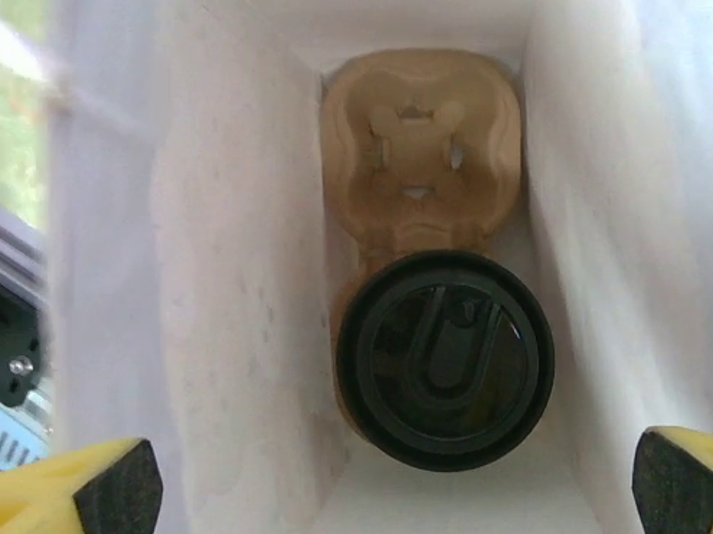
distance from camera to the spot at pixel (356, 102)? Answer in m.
Around 0.308 m
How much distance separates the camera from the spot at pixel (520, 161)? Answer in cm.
Around 30.0 cm
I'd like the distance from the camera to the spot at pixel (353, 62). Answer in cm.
Around 29.6 cm
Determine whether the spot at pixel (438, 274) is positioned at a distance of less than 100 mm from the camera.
No
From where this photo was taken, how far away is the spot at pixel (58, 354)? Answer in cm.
Around 12.3 cm
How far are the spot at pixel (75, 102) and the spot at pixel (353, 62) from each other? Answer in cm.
Around 19.2 cm
